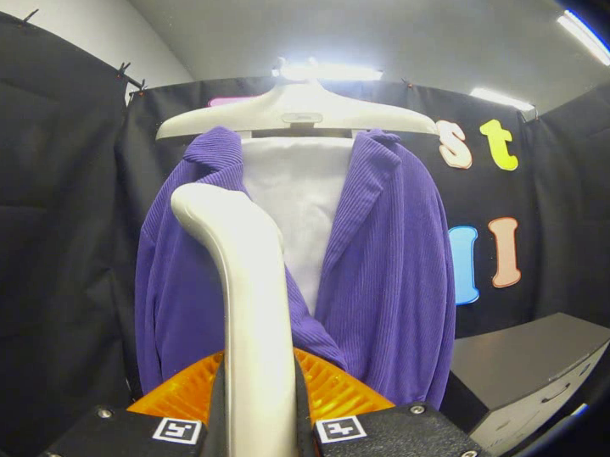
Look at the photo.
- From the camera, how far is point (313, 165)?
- 29.5 centimeters
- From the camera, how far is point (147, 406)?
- 6.8 centimeters
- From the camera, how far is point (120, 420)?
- 5.0 centimeters
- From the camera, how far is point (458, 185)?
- 90.5 centimeters
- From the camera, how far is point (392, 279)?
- 25.8 centimeters
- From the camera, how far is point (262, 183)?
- 29.2 centimeters
